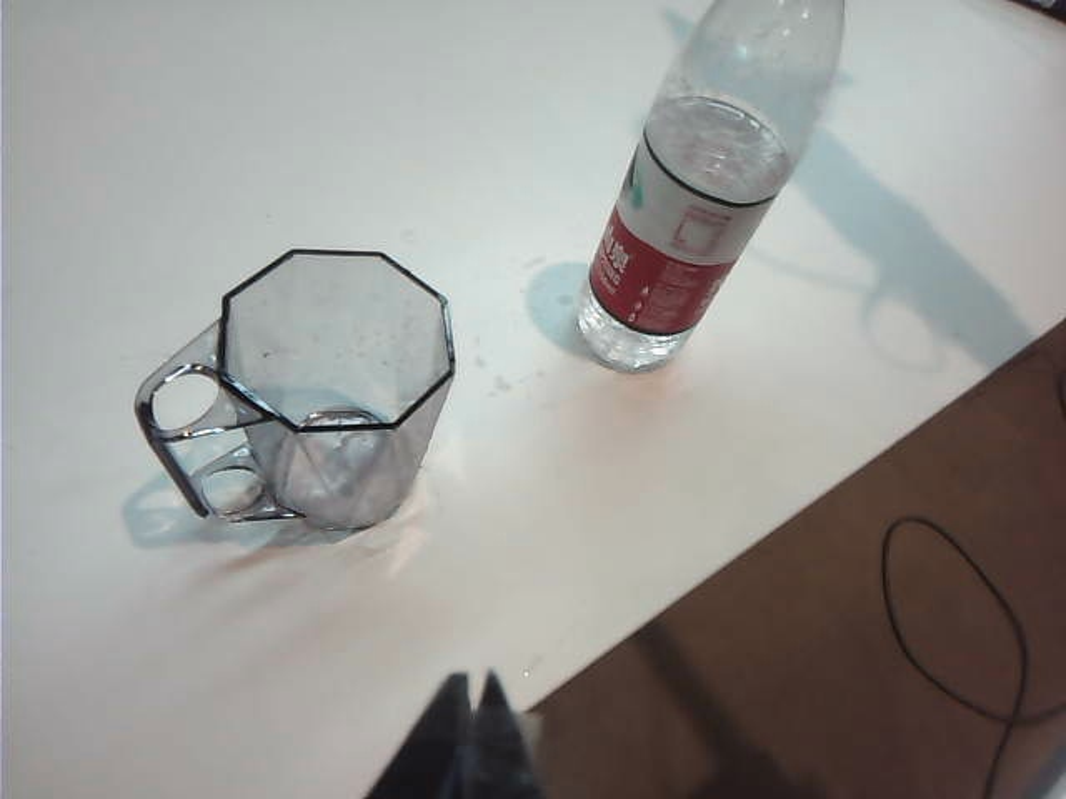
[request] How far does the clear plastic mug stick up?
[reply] I'd say 0.102 metres.
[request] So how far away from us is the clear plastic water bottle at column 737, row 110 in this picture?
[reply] Roughly 0.282 metres from the viewpoint.
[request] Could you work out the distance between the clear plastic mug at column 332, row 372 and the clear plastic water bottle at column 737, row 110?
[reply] 0.207 metres or so.
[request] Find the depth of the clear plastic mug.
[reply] 0.352 metres, roughly.
